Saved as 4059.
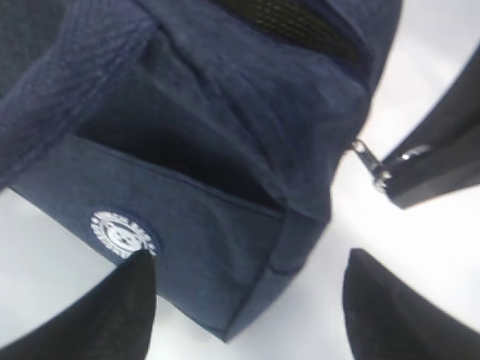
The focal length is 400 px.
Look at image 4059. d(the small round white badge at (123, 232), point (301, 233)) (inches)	3.5
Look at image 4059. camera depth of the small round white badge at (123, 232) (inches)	7.3
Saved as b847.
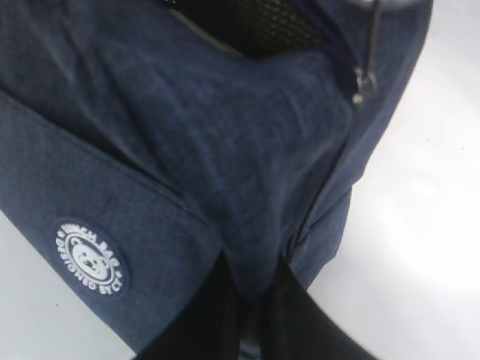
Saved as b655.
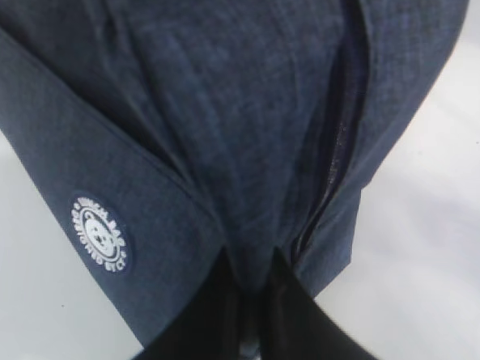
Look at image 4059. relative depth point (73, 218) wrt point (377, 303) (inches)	4.2
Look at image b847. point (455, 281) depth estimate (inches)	10.2
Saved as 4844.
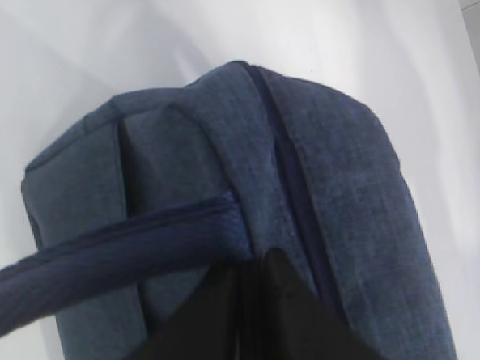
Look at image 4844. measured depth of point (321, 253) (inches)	4.9
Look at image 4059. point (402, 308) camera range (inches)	3.3
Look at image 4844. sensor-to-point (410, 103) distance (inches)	20.9
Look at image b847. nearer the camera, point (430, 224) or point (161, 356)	point (161, 356)
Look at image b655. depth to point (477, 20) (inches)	15.7
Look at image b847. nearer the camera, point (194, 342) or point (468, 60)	point (194, 342)
